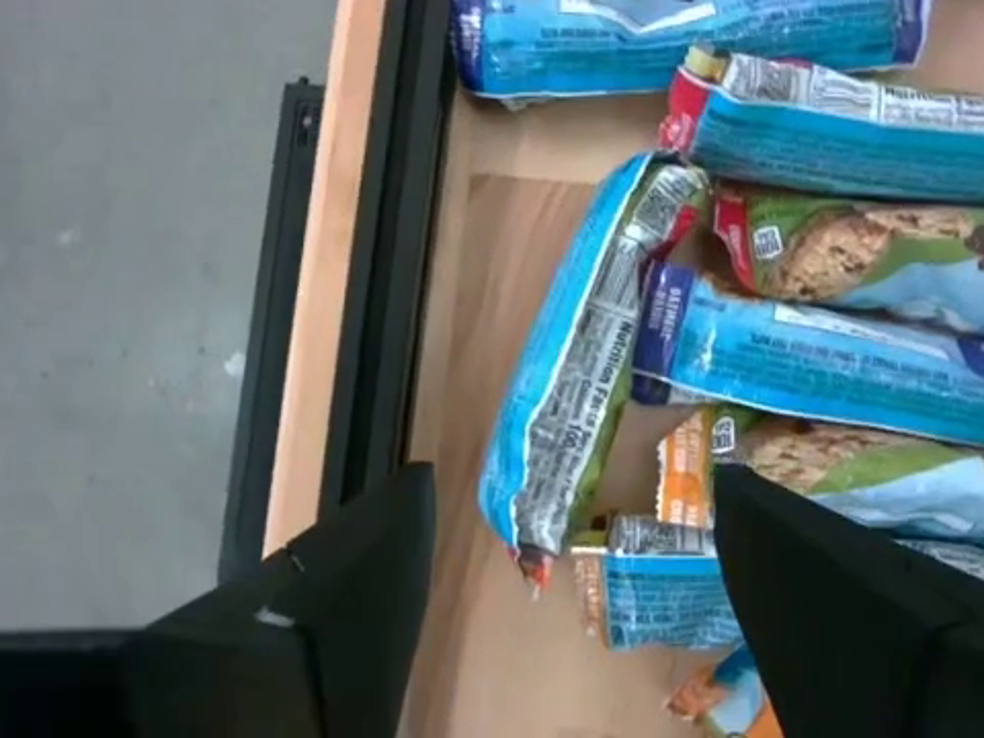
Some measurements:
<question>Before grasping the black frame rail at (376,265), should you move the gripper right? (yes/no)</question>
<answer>No</answer>
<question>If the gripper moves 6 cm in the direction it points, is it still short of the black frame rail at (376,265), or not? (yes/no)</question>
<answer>Yes</answer>
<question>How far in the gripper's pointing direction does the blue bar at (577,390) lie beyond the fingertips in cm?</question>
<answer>6.6 cm</answer>
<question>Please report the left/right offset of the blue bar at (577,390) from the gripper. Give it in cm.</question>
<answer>0.6 cm to the right</answer>
